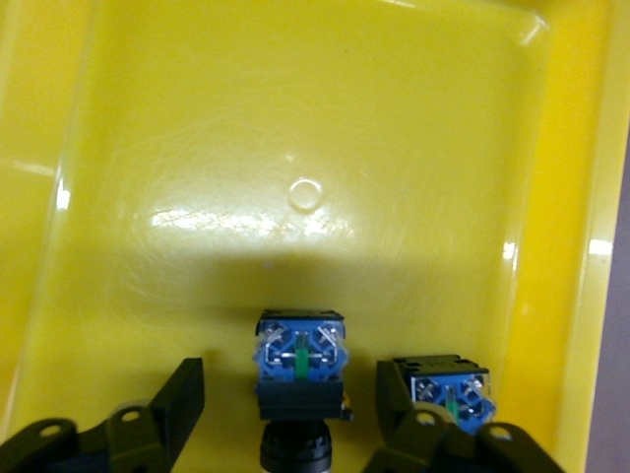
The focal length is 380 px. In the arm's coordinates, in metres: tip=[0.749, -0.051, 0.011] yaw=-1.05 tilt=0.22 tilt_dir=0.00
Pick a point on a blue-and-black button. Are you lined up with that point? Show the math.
Blue-and-black button: pixel (300, 379)
Spot straight below the gripper: (292, 376)
Gap right in the picture ≈ 0.002 m
Gap up in the picture ≈ 0.003 m
Picture right, in the arm's axes = (cos(yaw), sin(yaw)) = (cos(-1.05), sin(-1.05)) = (0.498, -0.867)
Picture up, in the arm's axes = (-sin(yaw), cos(yaw)) = (0.867, 0.498)
Move = gap right × picture right + gap up × picture up = 0.002 × (0.498, -0.867) + 0.003 × (0.867, 0.498) = (0.004, 0.000) m
New position = tip + move = (0.749, -0.051) + (0.004, 0.000) = (0.753, -0.051) m
Distance to move = √(0.004² + 0.000²) = 0.004 m
Lined up (within 0.02 m)? 0.004 < 0.02, so yes
